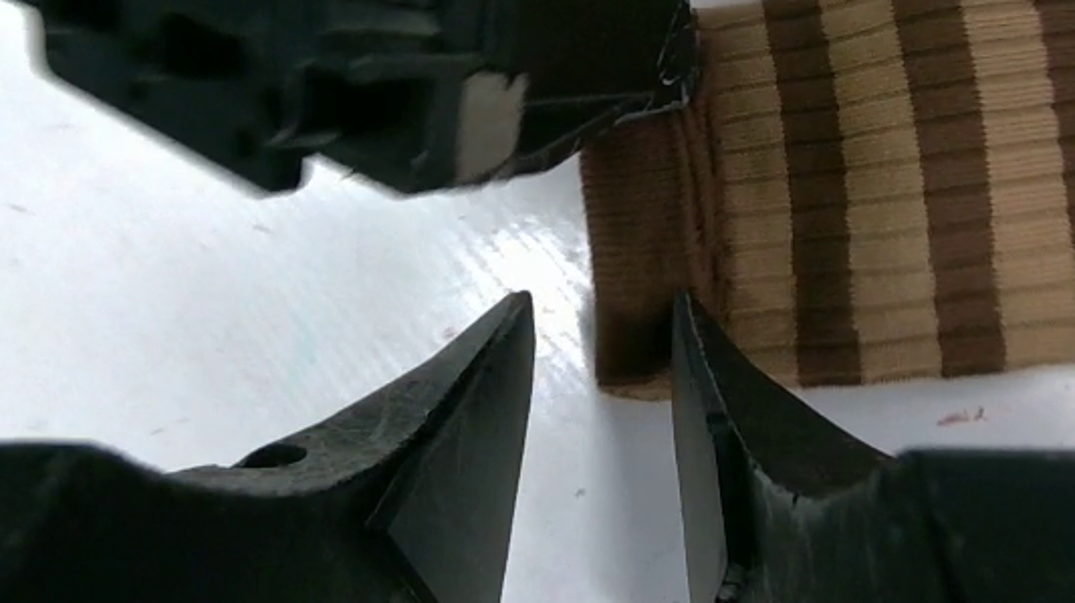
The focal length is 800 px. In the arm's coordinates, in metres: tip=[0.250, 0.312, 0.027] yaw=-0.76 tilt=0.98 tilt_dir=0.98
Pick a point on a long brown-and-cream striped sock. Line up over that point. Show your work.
Long brown-and-cream striped sock: at (971, 162)
Spot straight below the gripper: (615, 314)
Gap right in the image ≈ 0.069 m
Gap up in the image ≈ 0.028 m
Image right, in the arm's axes = (cos(yaw), sin(yaw)) = (cos(-0.76), sin(-0.76)) = (0.725, -0.689)
Image up, in the arm's axes = (-sin(yaw), cos(yaw)) = (0.689, 0.725)
Move = gap right · image right + gap up · image up = 0.069 · (0.725, -0.689) + 0.028 · (0.689, 0.725) = (0.069, -0.027) m
New position = tip + move = (0.250, 0.312) + (0.069, -0.027) = (0.319, 0.285) m
Distance to move = √(0.069² + (-0.027)²) = 0.074 m
Lined up to begin with (within 0.02 m)? 0.074 ≥ 0.02, so no
